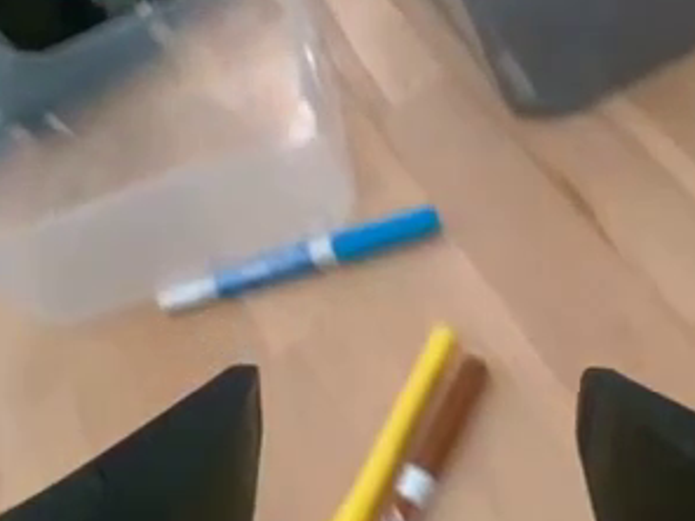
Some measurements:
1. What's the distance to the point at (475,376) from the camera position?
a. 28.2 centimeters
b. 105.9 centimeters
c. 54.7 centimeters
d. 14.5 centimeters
a
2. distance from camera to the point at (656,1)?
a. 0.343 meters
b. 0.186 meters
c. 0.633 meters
a
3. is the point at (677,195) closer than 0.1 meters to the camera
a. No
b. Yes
a
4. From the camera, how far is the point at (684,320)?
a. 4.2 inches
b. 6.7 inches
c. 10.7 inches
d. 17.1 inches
c
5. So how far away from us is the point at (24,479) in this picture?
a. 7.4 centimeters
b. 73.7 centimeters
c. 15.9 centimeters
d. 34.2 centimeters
d
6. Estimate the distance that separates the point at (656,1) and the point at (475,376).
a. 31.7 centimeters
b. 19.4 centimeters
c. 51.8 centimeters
b
